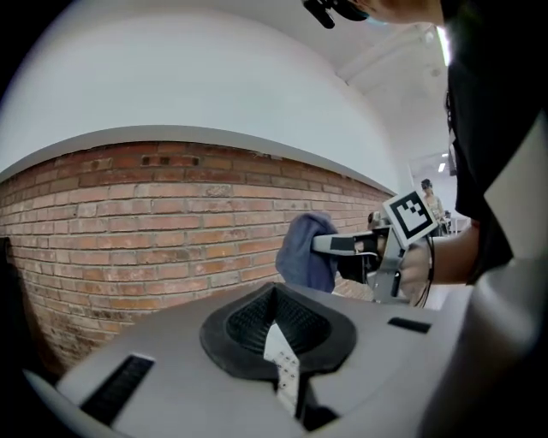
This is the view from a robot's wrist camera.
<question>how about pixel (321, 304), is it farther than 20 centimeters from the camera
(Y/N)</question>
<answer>N.</answer>
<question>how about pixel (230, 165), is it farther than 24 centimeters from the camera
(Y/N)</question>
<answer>Y.</answer>
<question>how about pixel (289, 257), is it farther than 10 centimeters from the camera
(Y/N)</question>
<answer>Y.</answer>
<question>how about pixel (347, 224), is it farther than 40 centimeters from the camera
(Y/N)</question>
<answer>Y.</answer>
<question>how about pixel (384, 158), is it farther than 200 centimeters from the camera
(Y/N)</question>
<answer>N.</answer>
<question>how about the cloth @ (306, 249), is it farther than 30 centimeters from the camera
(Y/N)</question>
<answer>N.</answer>
